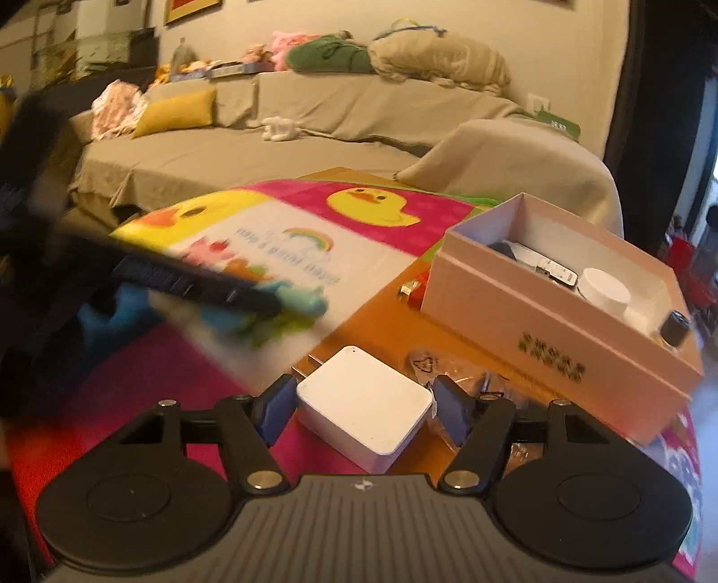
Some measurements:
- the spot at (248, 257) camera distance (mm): 279
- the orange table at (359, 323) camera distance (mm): 230
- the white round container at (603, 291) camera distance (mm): 232
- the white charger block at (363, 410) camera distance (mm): 129
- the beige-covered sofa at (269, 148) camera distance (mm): 937
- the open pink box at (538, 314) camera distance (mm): 180
